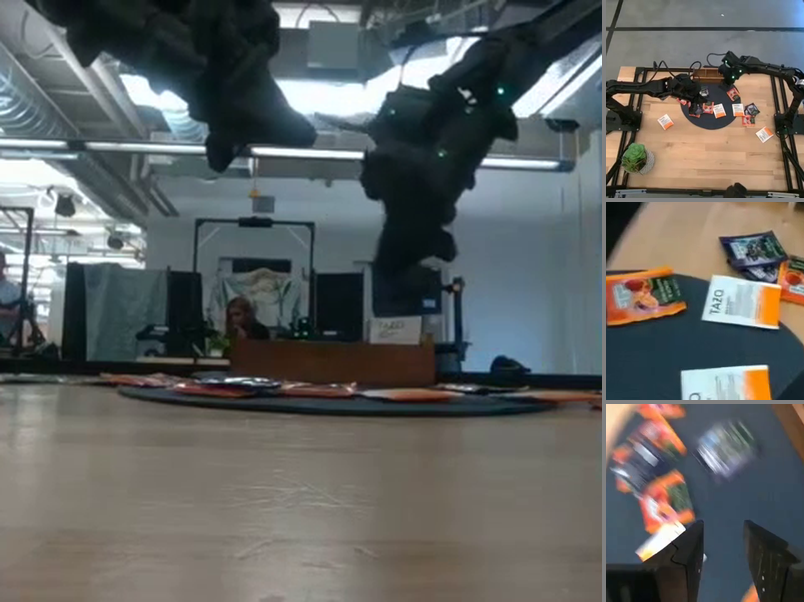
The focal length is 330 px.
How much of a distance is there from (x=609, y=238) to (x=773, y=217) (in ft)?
1.094

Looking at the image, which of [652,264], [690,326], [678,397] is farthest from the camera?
[652,264]

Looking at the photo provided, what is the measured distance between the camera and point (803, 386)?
0.084 meters

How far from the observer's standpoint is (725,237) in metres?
0.451

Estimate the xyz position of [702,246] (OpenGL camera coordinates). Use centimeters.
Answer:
(0.0, 6.9, -44.6)

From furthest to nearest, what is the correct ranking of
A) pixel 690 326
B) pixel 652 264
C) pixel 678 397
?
pixel 652 264 → pixel 690 326 → pixel 678 397

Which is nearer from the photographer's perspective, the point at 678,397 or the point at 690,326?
the point at 678,397

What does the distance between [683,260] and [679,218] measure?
80 millimetres

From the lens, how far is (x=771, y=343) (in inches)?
13.85

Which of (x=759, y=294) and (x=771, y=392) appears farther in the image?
(x=759, y=294)

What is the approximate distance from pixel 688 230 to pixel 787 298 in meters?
0.165

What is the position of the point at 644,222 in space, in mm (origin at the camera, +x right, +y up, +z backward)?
(-73, 99, -466)

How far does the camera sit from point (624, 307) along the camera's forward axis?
372 mm

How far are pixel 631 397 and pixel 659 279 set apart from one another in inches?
5.50

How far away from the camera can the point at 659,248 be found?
437mm

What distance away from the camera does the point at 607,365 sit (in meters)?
0.331

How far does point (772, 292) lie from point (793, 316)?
0.038 meters

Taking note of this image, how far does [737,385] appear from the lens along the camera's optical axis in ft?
1.043

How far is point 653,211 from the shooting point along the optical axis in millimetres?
481

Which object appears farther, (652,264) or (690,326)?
(652,264)

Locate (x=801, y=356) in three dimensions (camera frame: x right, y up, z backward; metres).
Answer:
(0.102, -0.059, -0.341)

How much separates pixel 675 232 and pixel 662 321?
14.5cm

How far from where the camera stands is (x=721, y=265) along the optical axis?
42.6 centimetres
